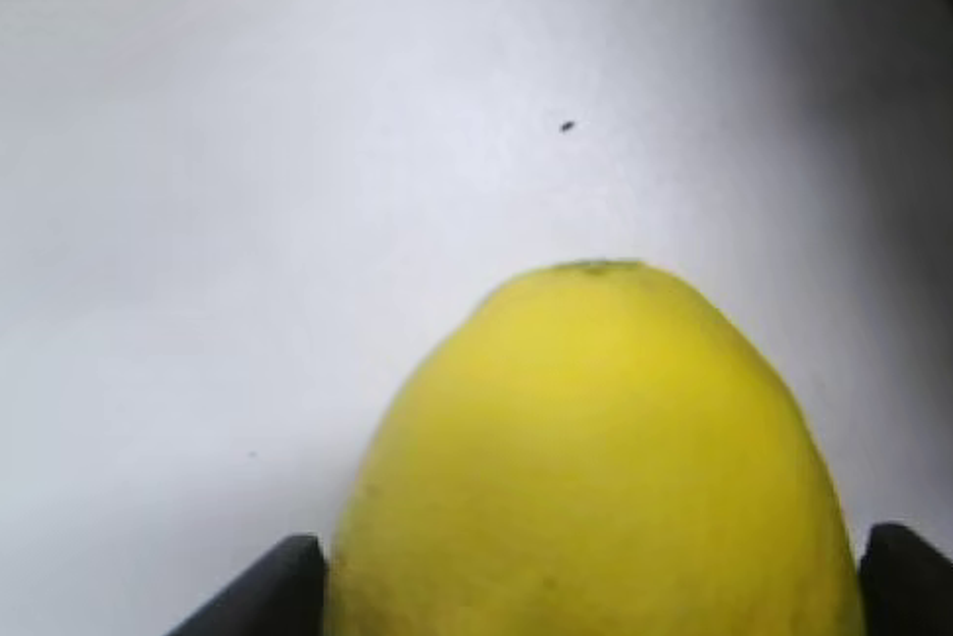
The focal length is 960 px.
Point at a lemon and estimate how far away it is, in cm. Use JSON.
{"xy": [595, 615], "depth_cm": 8.4}
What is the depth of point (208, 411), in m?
0.142
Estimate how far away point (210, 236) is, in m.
0.141
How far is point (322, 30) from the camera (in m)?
0.141
